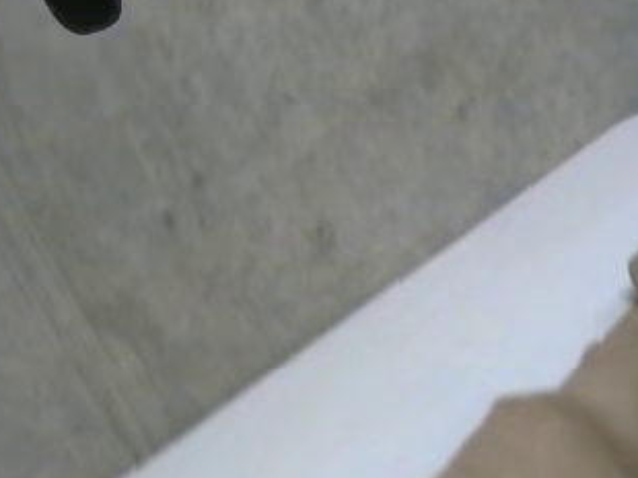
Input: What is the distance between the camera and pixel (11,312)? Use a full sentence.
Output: Pixel (11,312) lies at roughly 0.590 m from the camera.
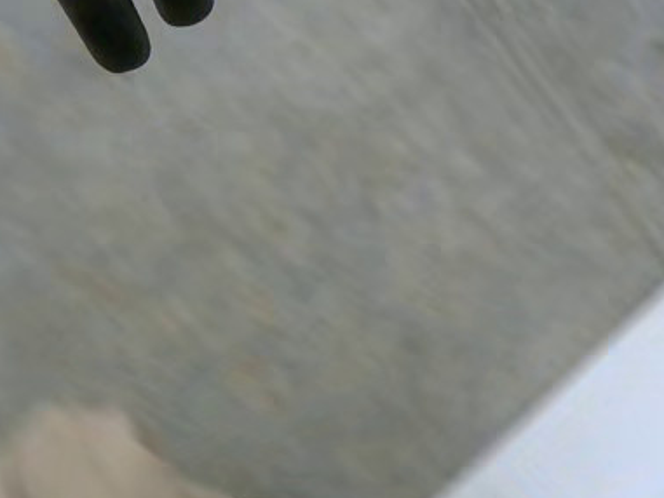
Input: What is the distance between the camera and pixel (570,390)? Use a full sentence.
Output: Pixel (570,390) lies at roughly 0.512 m from the camera.
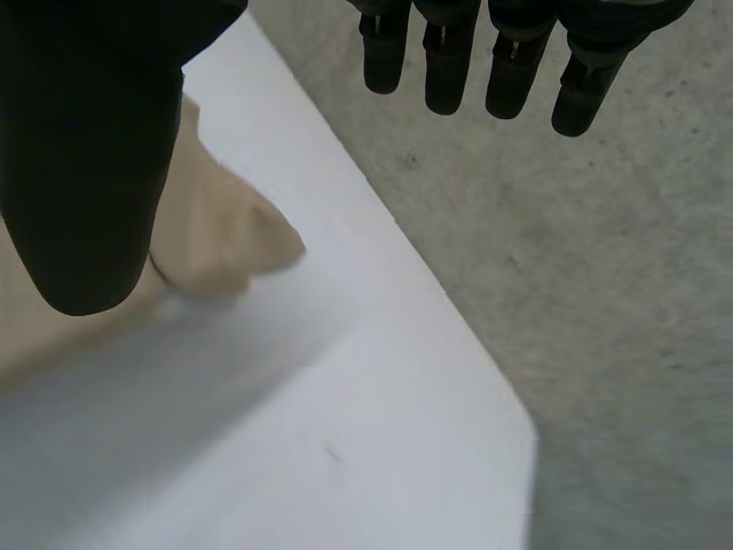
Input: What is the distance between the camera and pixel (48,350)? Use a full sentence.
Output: Pixel (48,350) lies at roughly 0.242 m from the camera.
